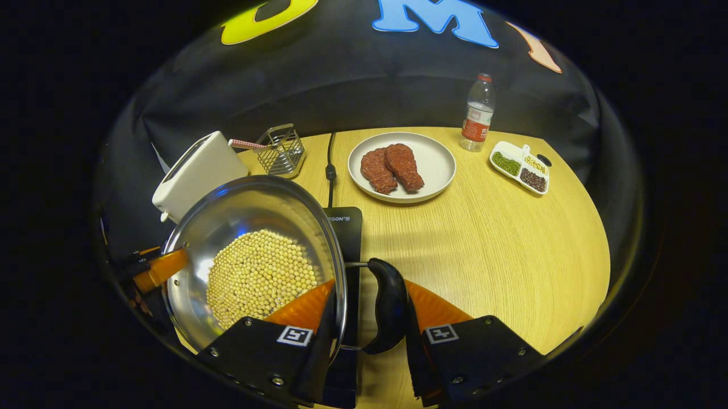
For this image, determine the depth of the spot at (224,157). Report lengths in cm. No need to be exact. Leave out the unit. 29
how far away is the spot at (237,94) from the camera in this shot
Report lengths in cm. No need to be exact. Leave out the unit. 30
Give me the depth of the spot at (288,117). Report lengths in cm. No need to be exact. Leave out the unit. 42
